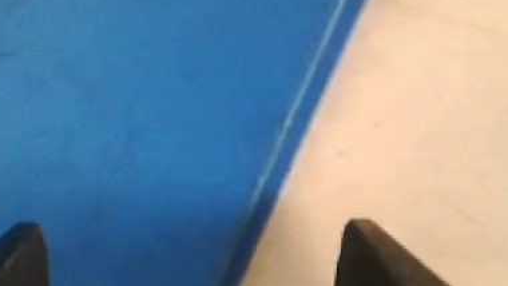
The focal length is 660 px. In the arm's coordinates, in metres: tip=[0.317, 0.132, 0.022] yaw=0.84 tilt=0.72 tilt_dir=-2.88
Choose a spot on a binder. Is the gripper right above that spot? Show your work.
Binder: pixel (98, 39)
Where the gripper would land: (244, 248)
Offset right in the image ~ -0.037 m
Offset up in the image ~ 0.045 m
Image right, in the arm's axes = (cos(yaw), sin(yaw)) = (cos(0.84), sin(0.84)) = (0.667, 0.745)
Image up, in the arm's axes = (-sin(yaw), cos(yaw)) = (-0.745, 0.667)
Move = offset right * image right + offset up * image up = -0.037 * (0.667, 0.745) + 0.045 * (-0.745, 0.667) = (-0.058, 0.002) m
New position = tip + move = (0.317, 0.132) + (-0.058, 0.002) = (0.259, 0.134) m
Distance to move = sqrt((-0.058)**2 + 0.002**2) = 0.058 m
Lined up (within 0.02 m)? 0.058 >= 0.02, so no
